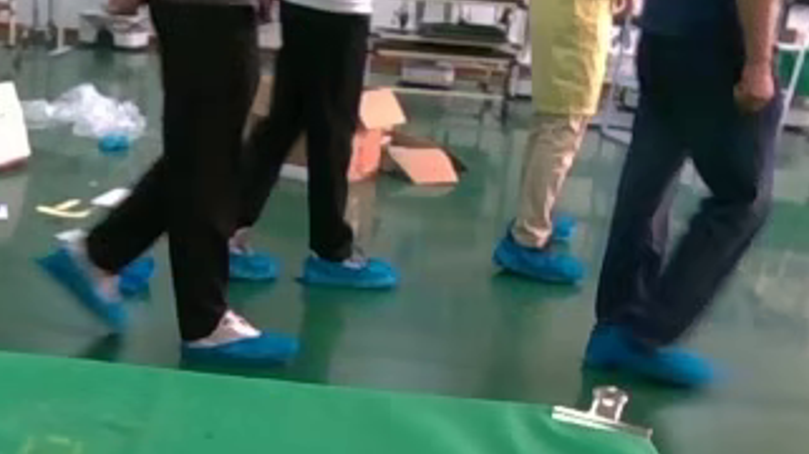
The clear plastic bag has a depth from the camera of 496.6 cm.
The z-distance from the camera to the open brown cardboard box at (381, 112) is 452.2 cm.
